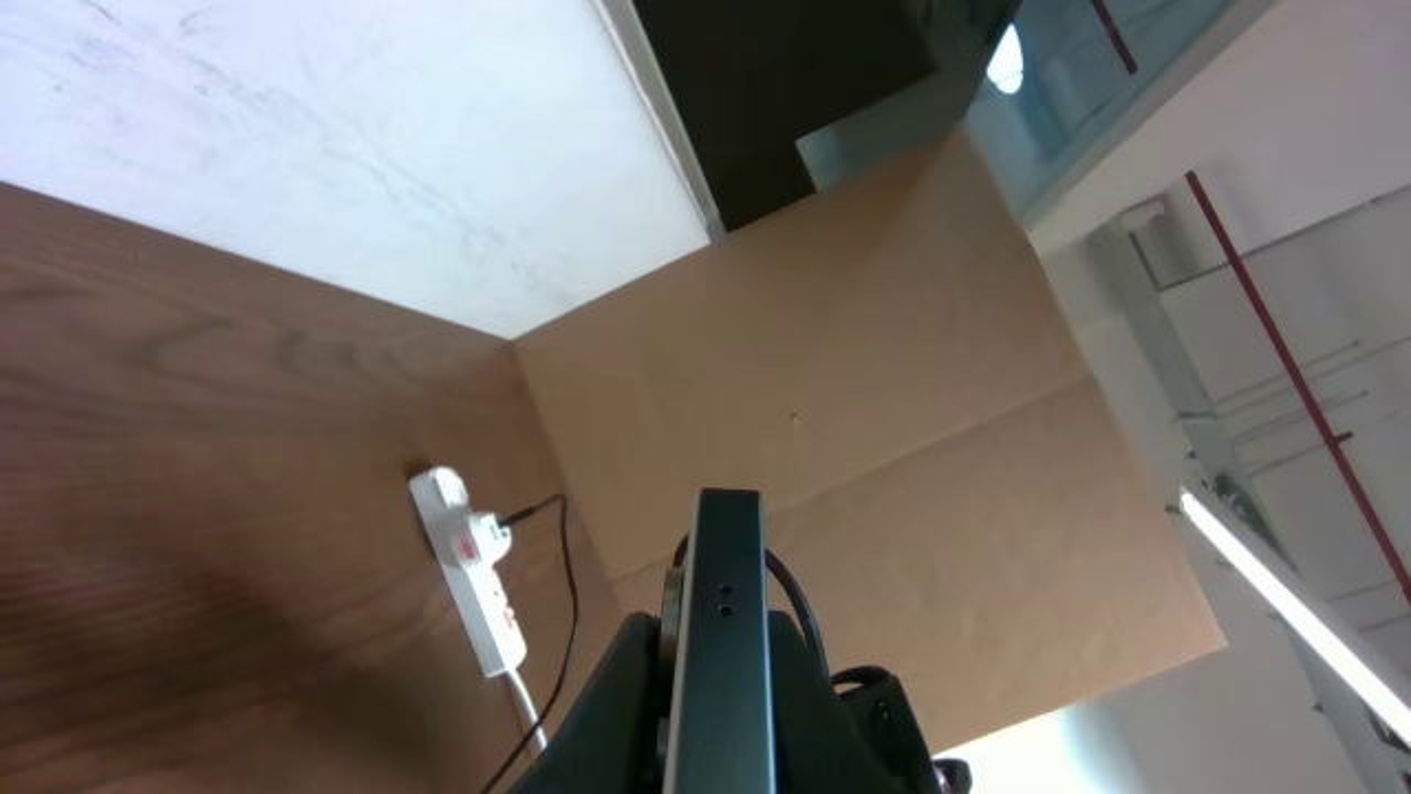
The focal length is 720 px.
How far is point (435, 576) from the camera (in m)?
0.670
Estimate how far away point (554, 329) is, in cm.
113.3
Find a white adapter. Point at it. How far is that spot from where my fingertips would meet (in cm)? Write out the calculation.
Where the fingertips would meet: pixel (704, 651), depth ≈ 9.5 cm
White adapter: pixel (468, 539), depth ≈ 66.4 cm
Forward = object depth - fingertip depth = 66.4 - 9.5 = 56.9 cm
Right of the fingertips ≈ -22.5 cm
Down from the fingertips ≈ 9.8 cm
Distance = √(forward² + right² + down²) = √(56.9² + (-22.5)² + 9.8²) = 62.0 cm
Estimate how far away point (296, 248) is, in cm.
62.5
